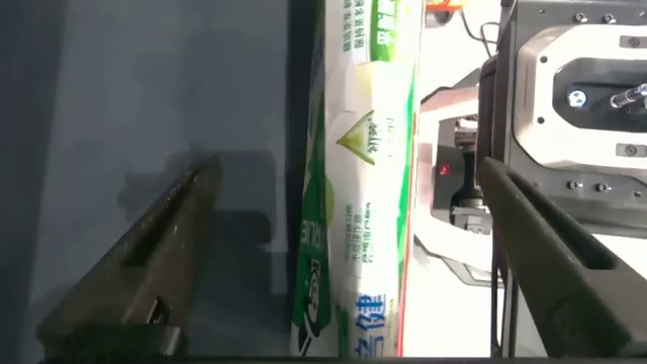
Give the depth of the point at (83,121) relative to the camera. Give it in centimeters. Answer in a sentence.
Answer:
The camera is separated from the point at (83,121) by 15.1 cm.
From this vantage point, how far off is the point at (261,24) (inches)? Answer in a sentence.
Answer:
Seen from the camera, the point at (261,24) lies at a depth of 6.1 in.
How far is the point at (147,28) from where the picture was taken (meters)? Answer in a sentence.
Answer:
Seen from the camera, the point at (147,28) lies at a depth of 0.153 m.
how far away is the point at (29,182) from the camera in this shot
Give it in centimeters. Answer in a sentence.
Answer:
The z-distance from the camera to the point at (29,182) is 15.0 cm.
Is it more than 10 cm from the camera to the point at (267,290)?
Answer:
yes
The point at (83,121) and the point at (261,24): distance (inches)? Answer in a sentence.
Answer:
A string stretched from the point at (83,121) to the point at (261,24) would measure 3.7 in.
